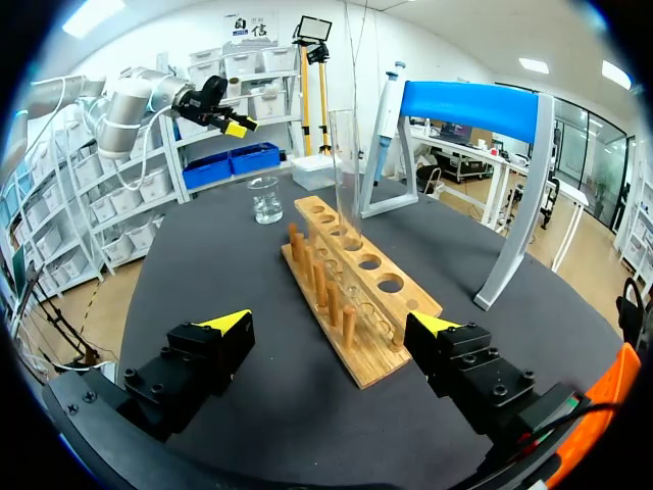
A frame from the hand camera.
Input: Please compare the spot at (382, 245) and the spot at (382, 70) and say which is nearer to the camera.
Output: the spot at (382, 245)
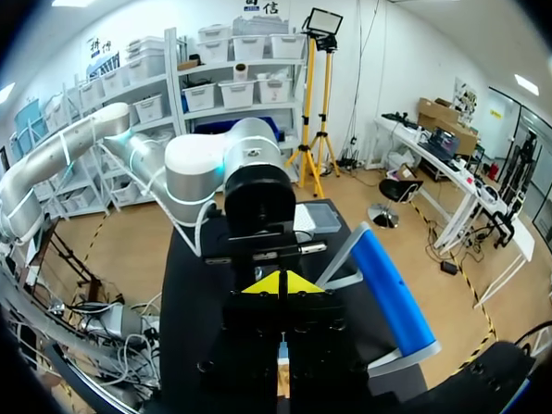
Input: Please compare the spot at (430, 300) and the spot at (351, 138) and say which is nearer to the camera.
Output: the spot at (430, 300)
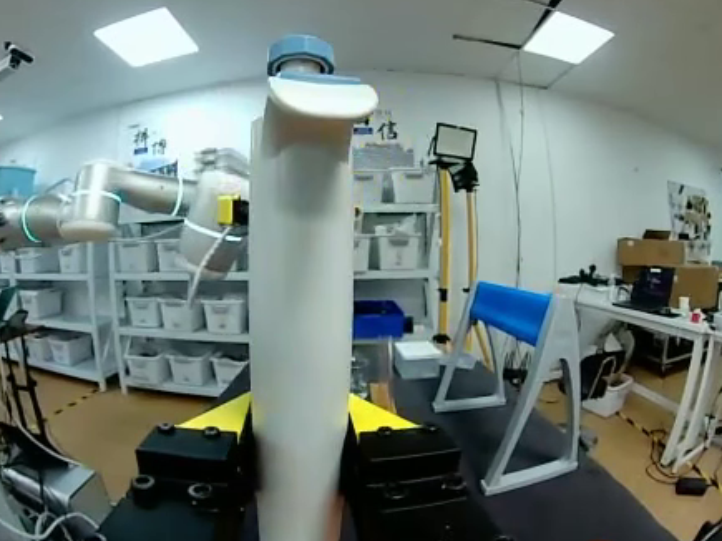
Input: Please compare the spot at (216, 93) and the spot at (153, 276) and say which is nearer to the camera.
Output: the spot at (153, 276)
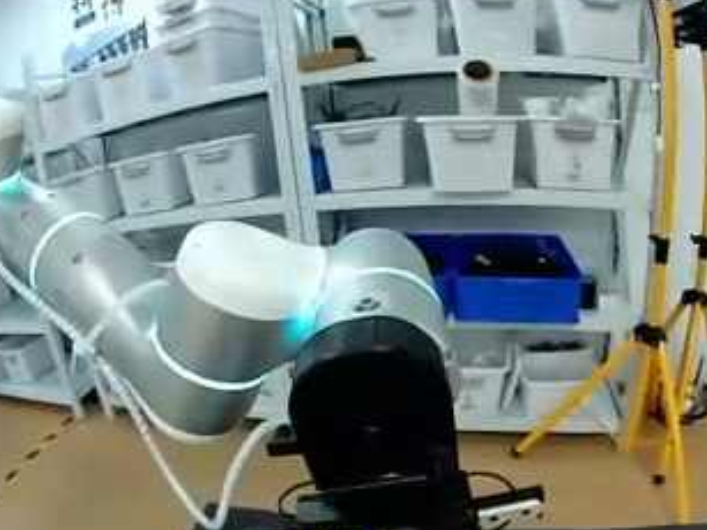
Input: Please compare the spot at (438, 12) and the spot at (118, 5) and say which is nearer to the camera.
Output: the spot at (438, 12)
